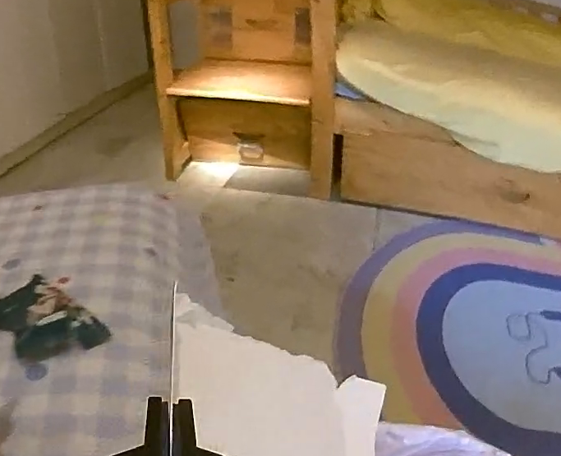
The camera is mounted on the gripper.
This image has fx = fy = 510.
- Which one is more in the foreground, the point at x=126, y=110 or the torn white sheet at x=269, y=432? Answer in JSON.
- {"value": "torn white sheet at x=269, y=432"}
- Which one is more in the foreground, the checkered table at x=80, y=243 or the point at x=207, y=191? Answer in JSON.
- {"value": "checkered table at x=80, y=243"}
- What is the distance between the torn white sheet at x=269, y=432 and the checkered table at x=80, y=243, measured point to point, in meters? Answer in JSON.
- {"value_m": 0.297}
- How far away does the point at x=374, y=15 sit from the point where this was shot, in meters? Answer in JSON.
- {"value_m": 1.904}
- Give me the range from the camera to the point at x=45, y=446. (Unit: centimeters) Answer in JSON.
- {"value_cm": 22.3}
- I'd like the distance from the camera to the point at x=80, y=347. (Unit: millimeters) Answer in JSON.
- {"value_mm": 289}
